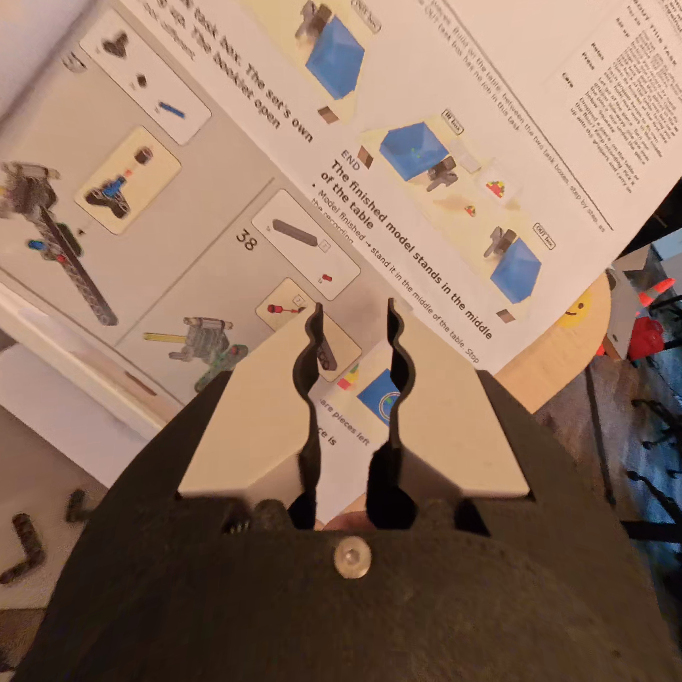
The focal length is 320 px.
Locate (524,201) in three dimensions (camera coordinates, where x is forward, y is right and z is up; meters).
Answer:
(0.157, 0.094, 0.071)

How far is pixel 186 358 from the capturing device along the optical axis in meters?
0.166

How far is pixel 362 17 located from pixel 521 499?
197 mm

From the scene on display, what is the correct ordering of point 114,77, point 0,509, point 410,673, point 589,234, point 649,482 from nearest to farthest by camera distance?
1. point 410,673
2. point 114,77
3. point 589,234
4. point 0,509
5. point 649,482

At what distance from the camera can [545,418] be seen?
1.977m

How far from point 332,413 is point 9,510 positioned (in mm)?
267

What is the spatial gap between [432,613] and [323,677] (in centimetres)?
1.6

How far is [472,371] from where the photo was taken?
9.2 centimetres

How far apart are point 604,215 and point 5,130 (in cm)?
28.2

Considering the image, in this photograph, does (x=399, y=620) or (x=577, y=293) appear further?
(x=577, y=293)

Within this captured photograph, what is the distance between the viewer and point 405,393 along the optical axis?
0.090 meters

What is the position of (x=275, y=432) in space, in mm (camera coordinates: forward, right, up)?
(75, -15, -21)

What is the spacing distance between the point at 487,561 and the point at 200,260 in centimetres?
15.8

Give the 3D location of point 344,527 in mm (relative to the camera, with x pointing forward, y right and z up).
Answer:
(185, 3, -107)

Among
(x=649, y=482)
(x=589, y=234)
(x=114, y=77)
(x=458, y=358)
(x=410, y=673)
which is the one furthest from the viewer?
(x=649, y=482)

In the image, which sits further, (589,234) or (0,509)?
(0,509)

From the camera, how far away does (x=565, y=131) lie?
15.5cm

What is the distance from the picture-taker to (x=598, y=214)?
16.1 cm

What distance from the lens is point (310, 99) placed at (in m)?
0.146

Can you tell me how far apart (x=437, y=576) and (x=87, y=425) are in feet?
1.107

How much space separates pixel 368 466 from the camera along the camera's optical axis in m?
0.184

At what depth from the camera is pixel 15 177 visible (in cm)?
14.3

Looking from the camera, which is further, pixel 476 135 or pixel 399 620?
pixel 476 135
